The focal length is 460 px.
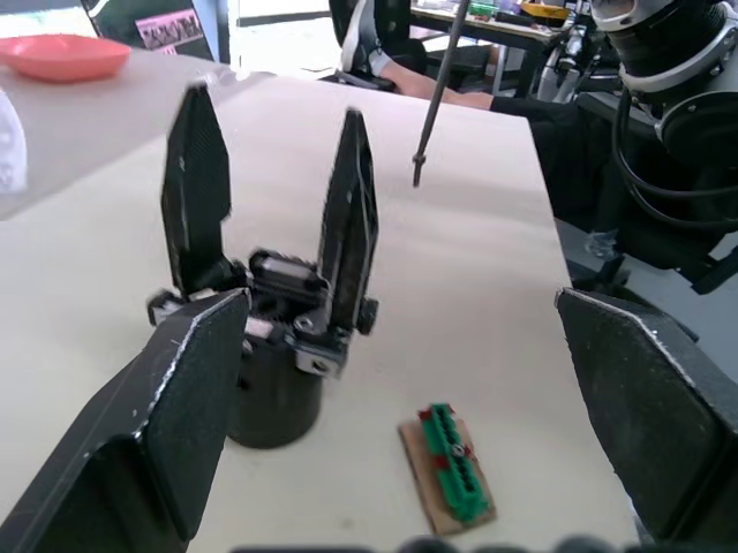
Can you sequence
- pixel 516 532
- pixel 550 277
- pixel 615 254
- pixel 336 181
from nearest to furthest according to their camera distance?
pixel 336 181
pixel 516 532
pixel 550 277
pixel 615 254

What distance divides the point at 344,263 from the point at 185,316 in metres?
0.072

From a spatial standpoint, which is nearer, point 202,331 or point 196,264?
point 202,331

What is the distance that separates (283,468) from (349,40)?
126.9cm

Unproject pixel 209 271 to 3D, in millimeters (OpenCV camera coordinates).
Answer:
(-62, 0, 173)

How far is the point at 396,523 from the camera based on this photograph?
17.2 cm

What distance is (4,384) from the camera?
20.1 centimetres

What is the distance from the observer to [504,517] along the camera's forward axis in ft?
0.582

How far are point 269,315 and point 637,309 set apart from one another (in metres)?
0.125

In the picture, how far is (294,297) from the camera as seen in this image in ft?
0.590

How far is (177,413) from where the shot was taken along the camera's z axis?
0.065m

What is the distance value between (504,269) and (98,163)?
0.348 metres

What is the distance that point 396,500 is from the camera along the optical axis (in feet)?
0.587

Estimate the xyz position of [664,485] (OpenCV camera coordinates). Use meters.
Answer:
(0.043, 0.032, 0.066)

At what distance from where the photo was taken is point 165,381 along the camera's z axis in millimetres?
63

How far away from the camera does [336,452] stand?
194mm

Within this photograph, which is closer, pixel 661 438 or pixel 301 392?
pixel 661 438

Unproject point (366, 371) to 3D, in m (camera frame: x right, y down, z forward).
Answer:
(-0.003, 0.051, 0.233)

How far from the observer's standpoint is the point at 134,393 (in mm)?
63

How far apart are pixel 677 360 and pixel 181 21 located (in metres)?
1.114

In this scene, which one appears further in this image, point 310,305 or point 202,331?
point 310,305

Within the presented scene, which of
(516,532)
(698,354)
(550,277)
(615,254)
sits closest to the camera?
(698,354)

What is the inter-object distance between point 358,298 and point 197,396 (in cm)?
8.7
